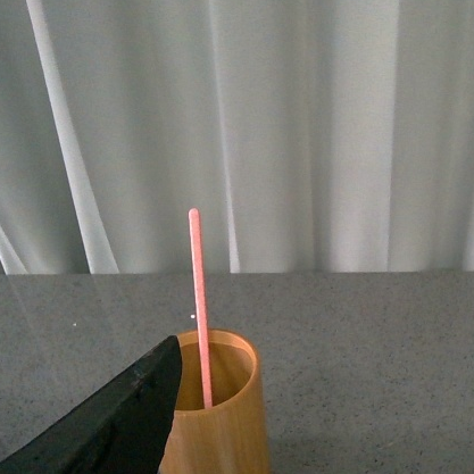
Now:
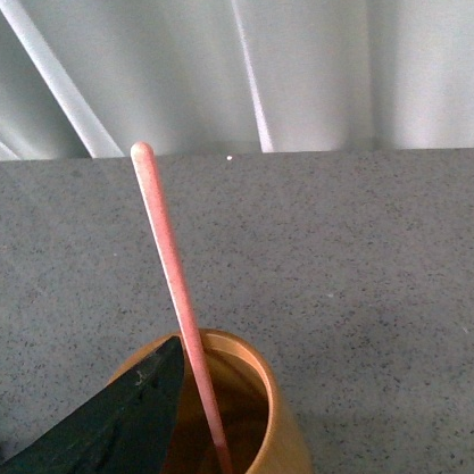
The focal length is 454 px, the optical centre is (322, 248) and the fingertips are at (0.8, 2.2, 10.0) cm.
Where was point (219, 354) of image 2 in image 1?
[216, 346]
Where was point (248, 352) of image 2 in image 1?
[240, 340]
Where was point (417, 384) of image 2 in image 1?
[349, 416]
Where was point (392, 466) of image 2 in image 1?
[331, 469]
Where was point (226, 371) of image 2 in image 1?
[216, 364]
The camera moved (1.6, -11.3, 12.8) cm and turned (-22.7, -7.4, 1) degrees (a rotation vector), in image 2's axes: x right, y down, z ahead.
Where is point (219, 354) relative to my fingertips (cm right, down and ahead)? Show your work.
In image 1: (216, 346)
Lens distortion: small
Without the rotation = (216, 346) rotated by (22.7, 7.4, -1) degrees = (278, 165)
Disparity in y = 165 − 354 = -189 px
Pixels from centre = 165 − 248 = -83 px
Depth = (focal length × move down − pixels from centre × move ahead) ÷ disparity = (454 × (-11.3) − (-83) × 12.8) ÷ (-189) = (-5130.2 − (-1062.4)) ÷ (-189) = -4067.8 ÷ (-189) = 21.5 cm
Right of the camera = (x − centre x) × depth ÷ focal length = (219 − 322) × 21.5 ÷ 454 = -4.9 cm
Down from the camera = (y − centre y) × depth ÷ focal length = (354 − 248) × 21.5 ÷ 454 = 5.0 cm
Offset = (right, down, depth) − fingertips = (-4.9, 5.0, 21.5) − (0.8, 2.2, 10.0) = (-5.7, 2.8, 11.5) cm
Is that point where the fingertips would close? no
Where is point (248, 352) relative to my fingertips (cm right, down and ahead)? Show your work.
In image 1: (240, 340)
Lens distortion: small
Without the rotation = (240, 340) rotated by (22.7, 7.4, -1) degrees = (300, 158)
Disparity in y = 158 − 352 = -194 px
Pixels from centre = 158 − 248 = -90 px
Depth = (focal length × move down − pixels from centre × move ahead) ÷ disparity = (454 × (-11.3) − (-90) × 12.8) ÷ (-194) = (-5130.2 − (-1152)) ÷ (-194) = -3978.2 ÷ (-194) = 20.5 cm
Right of the camera = (x − centre x) × depth ÷ focal length = (248 − 322) × 20.5 ÷ 454 = -3.3 cm
Down from the camera = (y − centre y) × depth ÷ focal length = (352 − 248) × 20.5 ÷ 454 = 4.7 cm
Offset = (right, down, depth) − fingertips = (-3.3, 4.7, 20.5) − (0.8, 2.2, 10.0) = (-4.1, 2.5, 10.5) cm
Is that point where the fingertips would close? no
